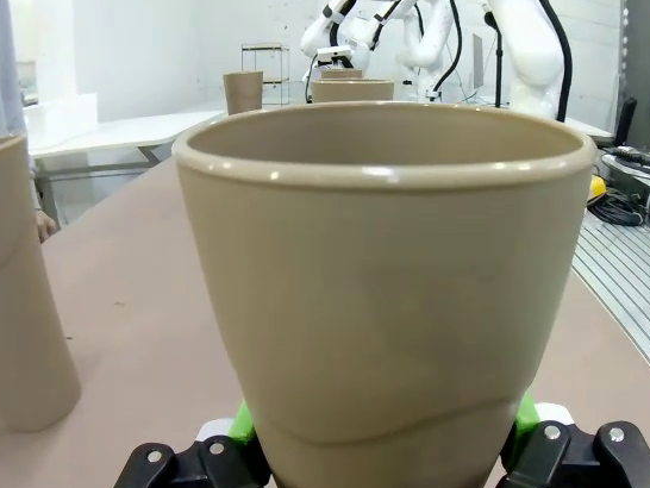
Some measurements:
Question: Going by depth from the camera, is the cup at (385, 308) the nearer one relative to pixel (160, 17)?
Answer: Yes.

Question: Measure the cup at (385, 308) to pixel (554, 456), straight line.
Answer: 0.061 metres.

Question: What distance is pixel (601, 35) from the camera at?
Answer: 3.001 metres.

